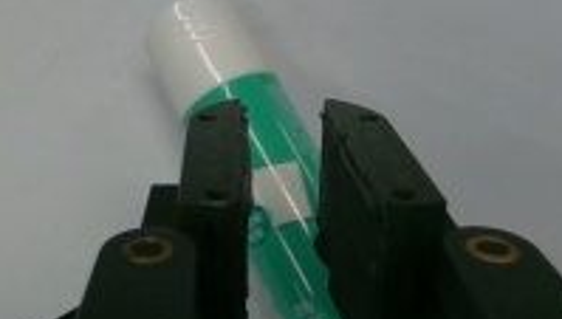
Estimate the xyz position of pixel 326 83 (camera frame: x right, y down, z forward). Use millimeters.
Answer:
(12, -20, 164)

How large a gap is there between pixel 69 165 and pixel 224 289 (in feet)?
0.310

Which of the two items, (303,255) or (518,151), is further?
(518,151)

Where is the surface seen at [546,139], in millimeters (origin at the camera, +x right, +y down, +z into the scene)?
(66, -5, 159)

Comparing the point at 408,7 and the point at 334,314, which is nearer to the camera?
the point at 334,314

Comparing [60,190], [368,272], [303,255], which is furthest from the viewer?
[60,190]

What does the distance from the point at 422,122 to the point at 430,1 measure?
0.122 feet

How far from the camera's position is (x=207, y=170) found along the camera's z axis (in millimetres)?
80

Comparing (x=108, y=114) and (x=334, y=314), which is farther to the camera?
(x=108, y=114)

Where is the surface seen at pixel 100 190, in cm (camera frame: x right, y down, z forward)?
(-4.6, 0.8, 15.3)

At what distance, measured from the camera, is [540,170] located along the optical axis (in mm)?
156

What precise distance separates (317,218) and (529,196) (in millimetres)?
63

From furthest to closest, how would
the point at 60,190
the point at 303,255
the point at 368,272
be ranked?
the point at 60,190 > the point at 303,255 > the point at 368,272

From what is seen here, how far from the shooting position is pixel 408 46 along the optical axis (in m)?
0.168

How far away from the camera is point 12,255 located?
0.147 m

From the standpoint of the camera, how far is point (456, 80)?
0.539 ft

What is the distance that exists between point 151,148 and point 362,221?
8.9cm

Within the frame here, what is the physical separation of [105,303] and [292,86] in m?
0.110

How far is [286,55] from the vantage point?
0.546 ft

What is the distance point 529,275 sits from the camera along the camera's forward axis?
0.069 meters

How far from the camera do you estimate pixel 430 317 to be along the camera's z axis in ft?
0.257

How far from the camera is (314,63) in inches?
6.52
